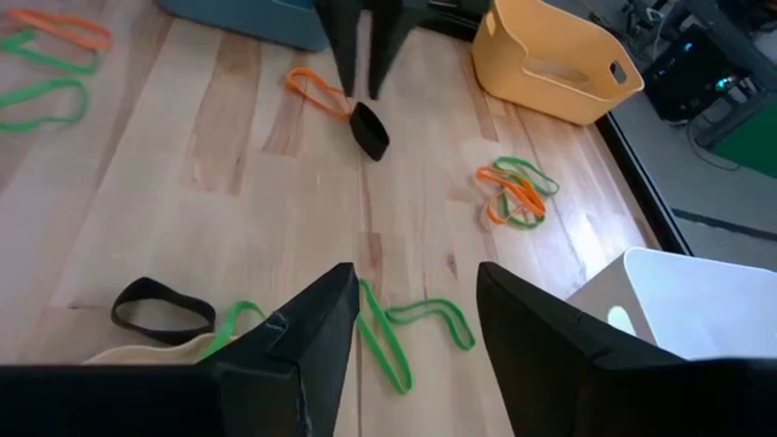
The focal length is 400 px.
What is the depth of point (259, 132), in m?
0.34
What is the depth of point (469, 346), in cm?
28.4
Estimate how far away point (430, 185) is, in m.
0.37
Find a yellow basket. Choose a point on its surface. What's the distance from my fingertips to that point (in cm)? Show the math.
Where the fingertips would meet: pixel (426, 283), depth ≈ 10.9 cm
Yellow basket: pixel (554, 66), depth ≈ 57.4 cm
Forward = object depth − fingertip depth = 57.4 − 10.9 = 46.5 cm
Right of the fingertips ≈ 23.3 cm
Down from the fingertips ≈ -23.7 cm
Distance = √(forward² + right² + down²) = √(46.5² + 23.3² + (-23.7)²) = 57.2 cm
